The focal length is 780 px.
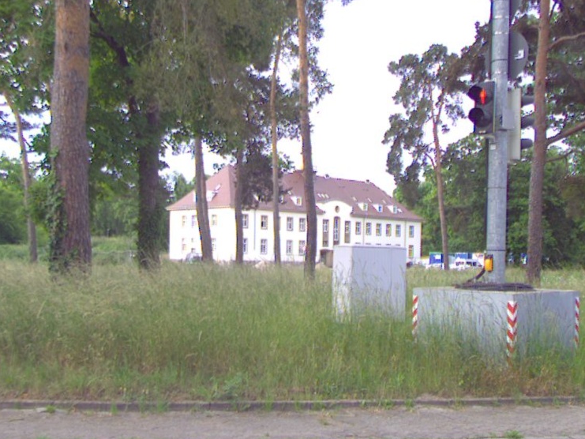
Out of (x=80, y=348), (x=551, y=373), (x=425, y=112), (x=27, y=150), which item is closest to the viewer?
(x=80, y=348)

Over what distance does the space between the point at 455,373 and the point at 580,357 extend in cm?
151

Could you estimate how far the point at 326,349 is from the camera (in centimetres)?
885

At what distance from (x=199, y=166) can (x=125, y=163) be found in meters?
37.4

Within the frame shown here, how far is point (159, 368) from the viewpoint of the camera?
25.7 feet

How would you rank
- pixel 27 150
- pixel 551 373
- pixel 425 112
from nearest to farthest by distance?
pixel 551 373 < pixel 27 150 < pixel 425 112

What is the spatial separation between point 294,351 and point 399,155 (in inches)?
2614

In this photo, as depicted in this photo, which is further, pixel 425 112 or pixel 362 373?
pixel 425 112

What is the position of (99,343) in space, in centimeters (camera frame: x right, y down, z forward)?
(-200, 124, 797)

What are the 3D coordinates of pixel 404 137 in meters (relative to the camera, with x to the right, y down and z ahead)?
(10.31, -7.24, 74.31)

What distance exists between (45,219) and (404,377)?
6728 millimetres

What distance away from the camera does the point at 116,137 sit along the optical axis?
1883 centimetres

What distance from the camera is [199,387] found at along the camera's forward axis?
7.64 metres

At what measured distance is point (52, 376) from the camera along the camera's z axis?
7647 mm

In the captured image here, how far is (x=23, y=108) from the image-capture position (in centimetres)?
2058

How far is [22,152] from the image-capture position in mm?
18034

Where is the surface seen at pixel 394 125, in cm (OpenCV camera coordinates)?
(924, -821, 7325)

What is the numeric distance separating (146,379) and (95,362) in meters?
0.59

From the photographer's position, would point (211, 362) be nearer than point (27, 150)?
Yes

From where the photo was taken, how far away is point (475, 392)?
26.9 ft

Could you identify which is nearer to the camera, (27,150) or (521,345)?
(521,345)

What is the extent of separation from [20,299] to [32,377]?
2091 millimetres

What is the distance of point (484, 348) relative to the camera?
8446mm
